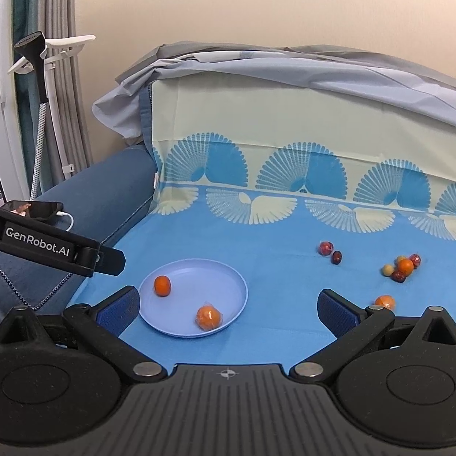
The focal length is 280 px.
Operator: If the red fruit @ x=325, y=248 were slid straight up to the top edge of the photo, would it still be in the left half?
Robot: no
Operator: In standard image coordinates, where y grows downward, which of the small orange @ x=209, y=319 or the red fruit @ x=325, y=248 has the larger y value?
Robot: the small orange
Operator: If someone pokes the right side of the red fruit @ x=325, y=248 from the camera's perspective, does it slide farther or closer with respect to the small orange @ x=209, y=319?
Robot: closer
